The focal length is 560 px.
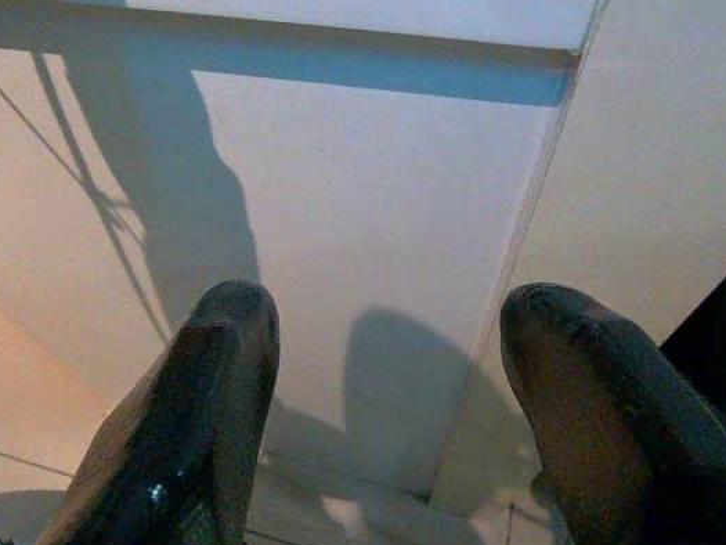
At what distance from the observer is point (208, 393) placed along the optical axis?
0.217ft

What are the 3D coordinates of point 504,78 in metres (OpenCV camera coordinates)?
(0.052, -0.072, 0.204)

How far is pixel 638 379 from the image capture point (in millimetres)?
69

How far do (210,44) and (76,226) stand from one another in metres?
0.234

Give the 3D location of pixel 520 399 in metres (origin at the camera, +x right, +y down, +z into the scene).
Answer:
(0.029, 0.023, 0.103)

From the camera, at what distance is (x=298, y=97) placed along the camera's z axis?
0.241 metres

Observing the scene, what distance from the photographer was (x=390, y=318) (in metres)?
0.381

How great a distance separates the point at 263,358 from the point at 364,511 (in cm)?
76.2

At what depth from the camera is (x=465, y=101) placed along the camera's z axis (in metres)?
0.218

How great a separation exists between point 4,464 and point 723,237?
0.967 meters

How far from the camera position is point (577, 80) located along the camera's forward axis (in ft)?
0.640

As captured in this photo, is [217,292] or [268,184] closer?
[217,292]

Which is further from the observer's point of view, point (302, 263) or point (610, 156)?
point (302, 263)

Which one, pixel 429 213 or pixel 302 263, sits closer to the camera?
pixel 429 213

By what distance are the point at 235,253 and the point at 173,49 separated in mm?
157

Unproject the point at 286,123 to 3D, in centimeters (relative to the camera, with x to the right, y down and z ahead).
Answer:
(-3.6, -6.9, 25.6)

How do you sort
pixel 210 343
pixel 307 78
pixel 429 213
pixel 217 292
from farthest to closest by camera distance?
pixel 429 213 > pixel 307 78 > pixel 217 292 > pixel 210 343

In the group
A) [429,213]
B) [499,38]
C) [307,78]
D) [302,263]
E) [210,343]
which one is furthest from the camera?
[302,263]

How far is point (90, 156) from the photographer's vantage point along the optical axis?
1.061 ft

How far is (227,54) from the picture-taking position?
9.10 inches

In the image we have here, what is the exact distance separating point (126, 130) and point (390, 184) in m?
0.146

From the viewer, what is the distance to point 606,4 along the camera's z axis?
0.554 feet
